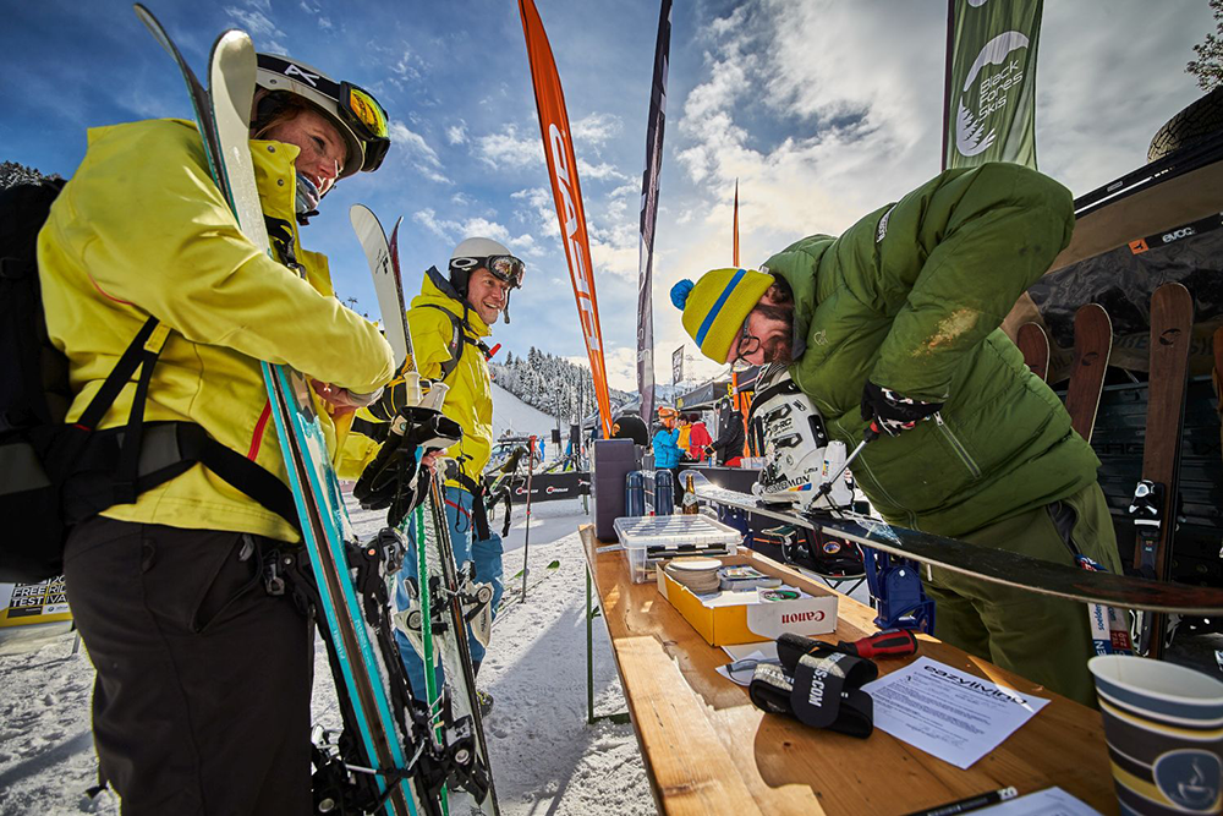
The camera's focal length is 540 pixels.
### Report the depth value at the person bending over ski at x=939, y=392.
94.1 cm

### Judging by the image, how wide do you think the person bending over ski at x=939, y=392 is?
57.7 cm

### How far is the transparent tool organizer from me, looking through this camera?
114.1 cm

